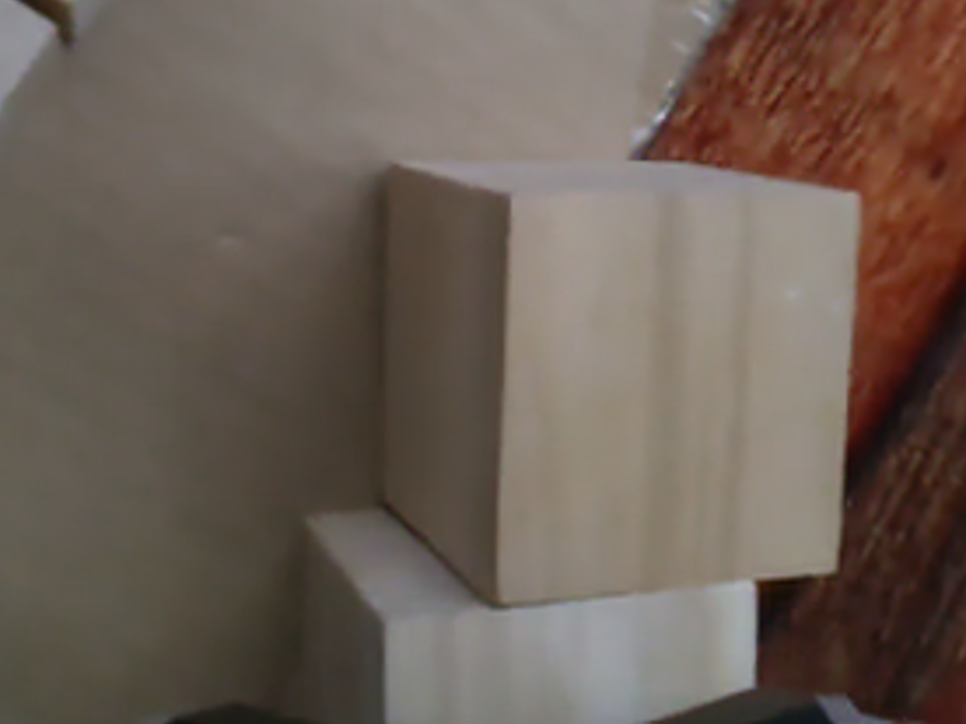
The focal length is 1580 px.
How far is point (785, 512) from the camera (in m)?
0.24
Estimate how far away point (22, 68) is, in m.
0.20
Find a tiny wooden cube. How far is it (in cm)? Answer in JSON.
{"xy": [617, 292], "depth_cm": 22.8}
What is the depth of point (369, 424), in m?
0.28
